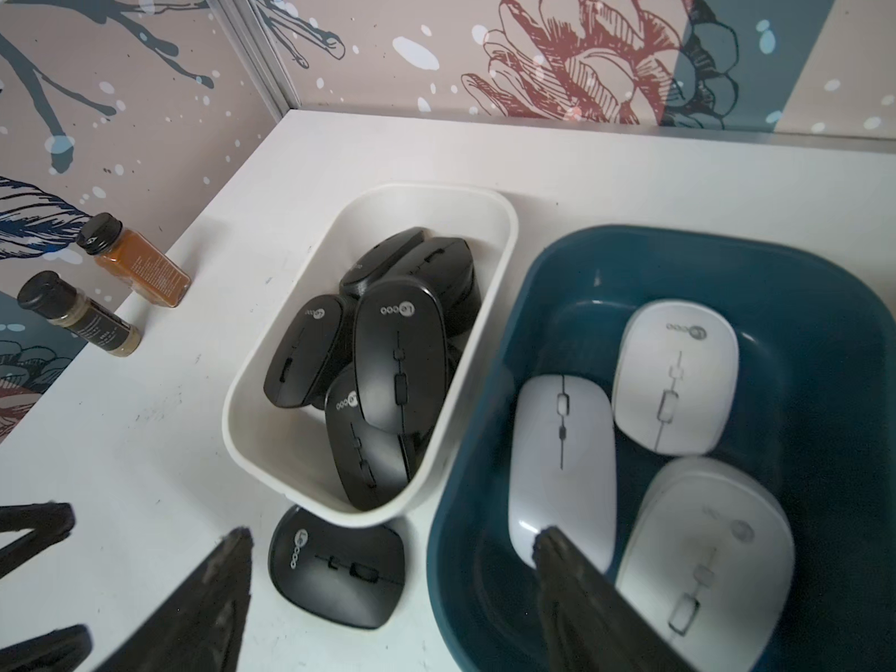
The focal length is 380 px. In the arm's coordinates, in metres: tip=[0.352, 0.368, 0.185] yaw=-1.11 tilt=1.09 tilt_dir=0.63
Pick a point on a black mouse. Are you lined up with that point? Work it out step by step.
Black mouse: at (335, 568)
Going straight down, the gripper lands at: (482, 583)
Error right in the image ~ -0.085 m
Error up in the image ~ 0.008 m
Image right, in the arm's axes = (cos(yaw), sin(yaw)) = (cos(-1.11), sin(-1.11)) = (0.445, -0.896)
Image up, in the arm's axes = (-sin(yaw), cos(yaw)) = (0.896, 0.445)
Move = error right * image right + error up * image up = -0.085 * (0.445, -0.896) + 0.008 * (0.896, 0.445) = (-0.031, 0.080) m
New position = tip + move = (0.352, 0.368) + (-0.031, 0.080) = (0.321, 0.448) m
Length of the move = sqrt((-0.031)**2 + 0.080**2) = 0.086 m
Lined up (within 0.02 m)? 0.086 >= 0.02, so no
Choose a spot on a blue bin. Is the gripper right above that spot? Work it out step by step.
Blue bin: at (817, 430)
Going straight down, the gripper lands at: (482, 583)
Error right in the image ~ 0.181 m
Error up in the image ~ 0.060 m
Image right, in the arm's axes = (cos(yaw), sin(yaw)) = (cos(-1.11), sin(-1.11)) = (0.445, -0.896)
Image up, in the arm's axes = (-sin(yaw), cos(yaw)) = (0.896, 0.445)
Move = error right * image right + error up * image up = 0.181 * (0.445, -0.896) + 0.060 * (0.896, 0.445) = (0.134, -0.135) m
New position = tip + move = (0.352, 0.368) + (0.134, -0.135) = (0.486, 0.233) m
Length of the move = sqrt(0.134**2 + (-0.135)**2) = 0.190 m
Lined up (within 0.02 m)? 0.190 >= 0.02, so no
